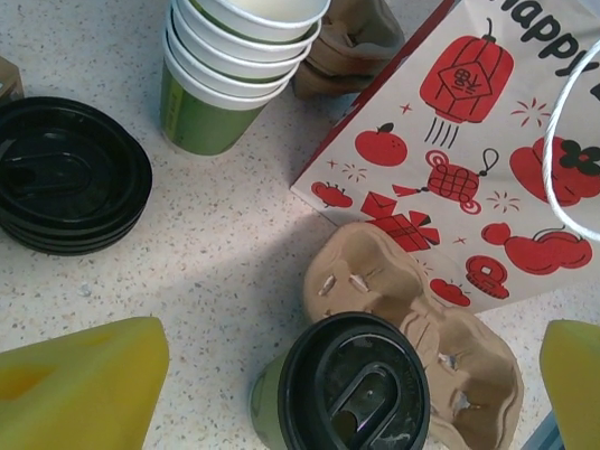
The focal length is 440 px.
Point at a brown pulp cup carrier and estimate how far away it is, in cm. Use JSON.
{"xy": [363, 271], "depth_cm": 38.2}
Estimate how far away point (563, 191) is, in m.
0.279
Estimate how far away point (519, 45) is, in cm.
23.1
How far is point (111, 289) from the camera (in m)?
0.295
